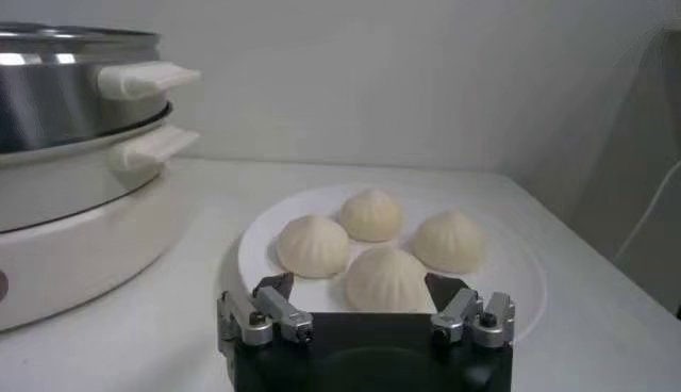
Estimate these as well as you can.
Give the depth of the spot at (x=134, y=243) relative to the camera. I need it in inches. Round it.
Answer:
Looks like 13 inches.
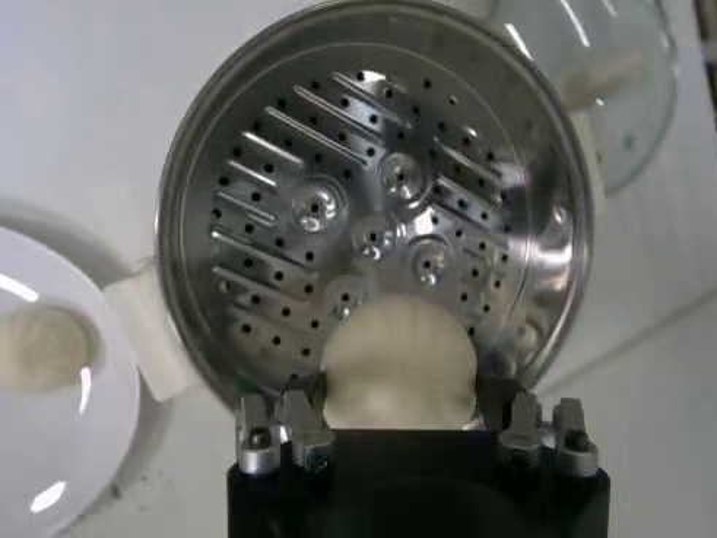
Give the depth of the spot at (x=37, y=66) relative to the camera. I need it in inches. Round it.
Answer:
Looks like 17 inches.
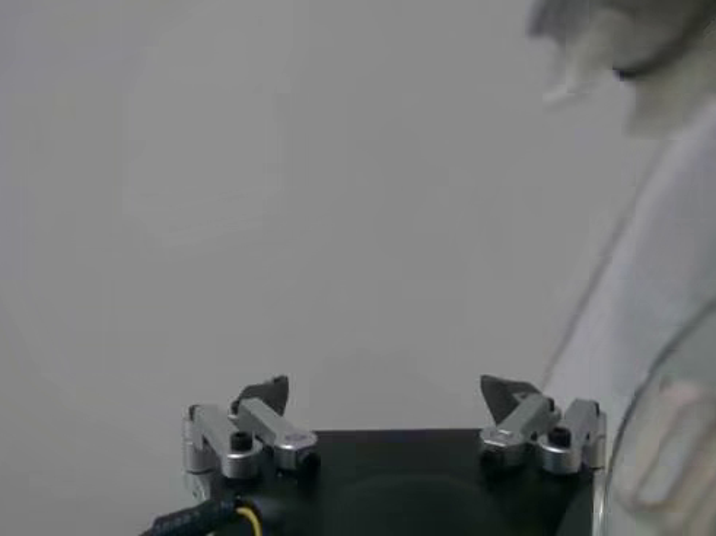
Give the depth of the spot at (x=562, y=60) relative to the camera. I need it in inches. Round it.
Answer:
Looks like 12 inches.
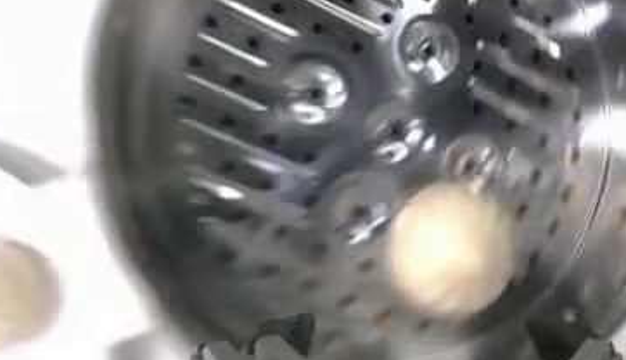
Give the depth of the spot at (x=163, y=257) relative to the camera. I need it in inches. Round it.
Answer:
Looks like 12 inches.
